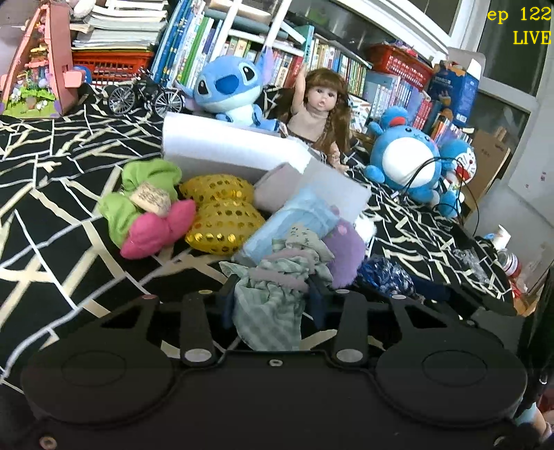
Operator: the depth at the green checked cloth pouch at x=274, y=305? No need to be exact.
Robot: 5 inches.
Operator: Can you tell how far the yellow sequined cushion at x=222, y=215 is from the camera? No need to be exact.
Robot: 9 inches.
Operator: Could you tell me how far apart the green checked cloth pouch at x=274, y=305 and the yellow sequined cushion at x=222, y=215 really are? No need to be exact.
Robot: 5 inches.
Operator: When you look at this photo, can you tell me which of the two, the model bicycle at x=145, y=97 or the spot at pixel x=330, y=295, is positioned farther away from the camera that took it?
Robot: The model bicycle at x=145, y=97.
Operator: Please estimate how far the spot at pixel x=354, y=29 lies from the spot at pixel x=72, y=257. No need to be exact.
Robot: 43 inches.
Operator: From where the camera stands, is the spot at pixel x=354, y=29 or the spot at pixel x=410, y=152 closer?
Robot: The spot at pixel x=410, y=152.
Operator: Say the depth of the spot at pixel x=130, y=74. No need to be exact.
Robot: 18 inches.
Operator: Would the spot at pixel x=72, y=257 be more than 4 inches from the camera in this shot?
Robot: Yes.
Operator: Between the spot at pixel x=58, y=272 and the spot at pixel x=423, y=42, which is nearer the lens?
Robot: The spot at pixel x=58, y=272.
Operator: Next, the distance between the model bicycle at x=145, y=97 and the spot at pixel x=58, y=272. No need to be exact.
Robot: 19 inches.
